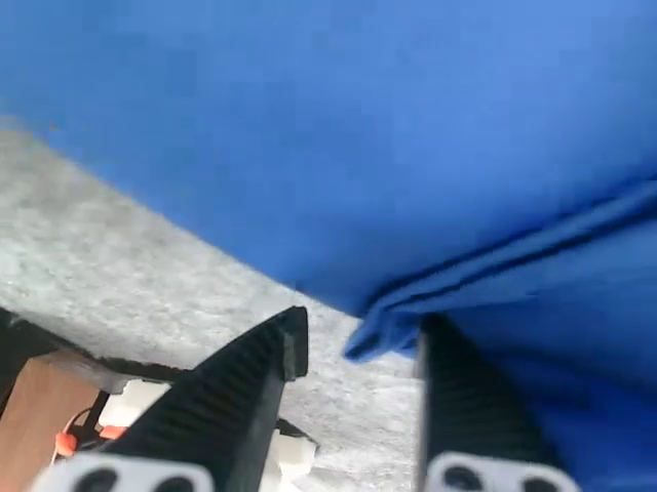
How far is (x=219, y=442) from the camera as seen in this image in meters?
0.083

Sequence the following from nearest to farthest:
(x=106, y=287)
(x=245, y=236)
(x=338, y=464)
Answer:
(x=245, y=236), (x=106, y=287), (x=338, y=464)

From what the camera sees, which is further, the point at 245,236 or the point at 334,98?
the point at 245,236

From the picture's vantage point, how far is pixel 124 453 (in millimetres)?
79

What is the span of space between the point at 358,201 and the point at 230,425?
51 mm

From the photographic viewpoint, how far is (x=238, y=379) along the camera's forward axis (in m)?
0.100

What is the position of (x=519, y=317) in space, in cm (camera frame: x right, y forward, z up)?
(4.4, 11.2, -1.7)

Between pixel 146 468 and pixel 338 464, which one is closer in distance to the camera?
pixel 146 468

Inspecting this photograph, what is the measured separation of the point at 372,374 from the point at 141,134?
11.2 centimetres

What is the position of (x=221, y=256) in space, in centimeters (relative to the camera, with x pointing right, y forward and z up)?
(-3.1, 12.4, -0.3)

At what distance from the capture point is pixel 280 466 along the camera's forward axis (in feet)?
0.767

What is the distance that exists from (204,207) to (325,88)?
0.046 metres

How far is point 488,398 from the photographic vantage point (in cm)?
8.9

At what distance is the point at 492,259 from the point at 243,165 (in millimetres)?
57

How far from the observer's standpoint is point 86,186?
0.111 m

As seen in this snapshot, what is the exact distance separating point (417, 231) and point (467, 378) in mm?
32

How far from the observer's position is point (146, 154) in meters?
0.098

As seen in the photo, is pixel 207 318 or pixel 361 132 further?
pixel 207 318

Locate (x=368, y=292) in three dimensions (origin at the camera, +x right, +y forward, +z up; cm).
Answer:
(0.8, 12.3, -1.2)

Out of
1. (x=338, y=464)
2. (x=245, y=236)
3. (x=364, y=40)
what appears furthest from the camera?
(x=338, y=464)

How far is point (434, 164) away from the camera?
0.086 m

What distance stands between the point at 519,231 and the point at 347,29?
0.053m

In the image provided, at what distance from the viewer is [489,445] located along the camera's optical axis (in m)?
0.077
